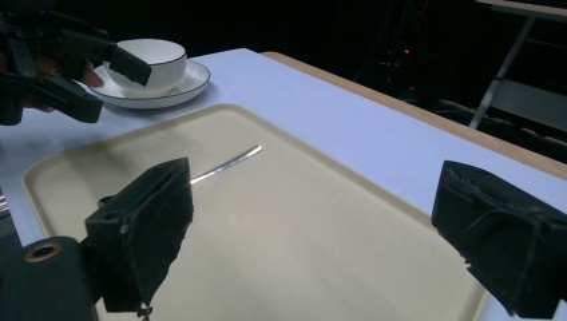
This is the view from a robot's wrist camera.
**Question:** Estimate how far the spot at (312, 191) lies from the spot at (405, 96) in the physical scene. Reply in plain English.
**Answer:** Around 192 centimetres.

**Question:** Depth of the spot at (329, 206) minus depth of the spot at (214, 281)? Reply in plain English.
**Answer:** Depth difference is 7 centimetres.

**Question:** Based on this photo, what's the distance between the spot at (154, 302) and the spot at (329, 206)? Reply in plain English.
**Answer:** Roughly 17 centimetres in a straight line.

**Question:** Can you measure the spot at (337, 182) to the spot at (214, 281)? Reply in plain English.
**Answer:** That's roughly 17 centimetres.

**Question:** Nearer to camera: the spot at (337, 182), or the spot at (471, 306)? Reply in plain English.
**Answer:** The spot at (471, 306) is nearer the lens.

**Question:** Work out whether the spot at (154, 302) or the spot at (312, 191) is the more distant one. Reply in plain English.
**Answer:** The spot at (312, 191) is the more distant one.

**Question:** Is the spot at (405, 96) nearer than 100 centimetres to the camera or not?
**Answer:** No

